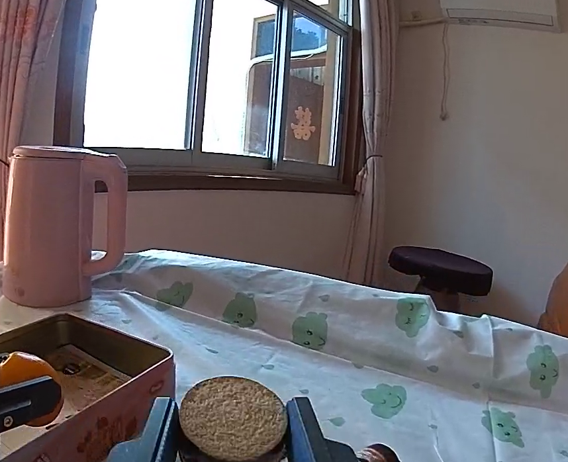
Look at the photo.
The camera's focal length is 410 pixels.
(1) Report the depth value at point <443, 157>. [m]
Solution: The depth is 2.46 m.
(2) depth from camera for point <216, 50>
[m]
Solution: That's 1.70 m.
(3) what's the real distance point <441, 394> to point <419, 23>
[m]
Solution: Around 2.74 m.
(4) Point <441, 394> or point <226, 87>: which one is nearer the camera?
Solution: Looks like point <441, 394>.
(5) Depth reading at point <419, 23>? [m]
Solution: Somewhere near 2.44 m.
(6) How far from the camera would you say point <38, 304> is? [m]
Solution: I'd estimate 0.47 m.
